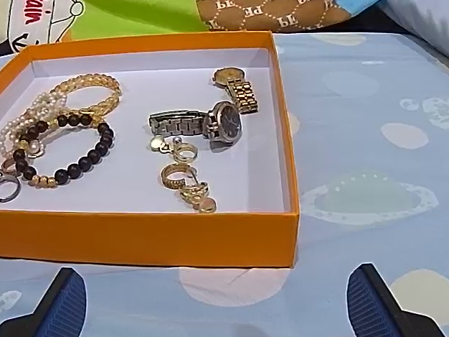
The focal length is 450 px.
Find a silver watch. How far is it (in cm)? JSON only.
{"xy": [219, 125], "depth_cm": 25.8}
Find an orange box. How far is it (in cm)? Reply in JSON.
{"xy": [112, 216], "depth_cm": 17.2}
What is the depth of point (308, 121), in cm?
27.7
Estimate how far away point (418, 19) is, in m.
0.366
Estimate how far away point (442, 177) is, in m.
0.225
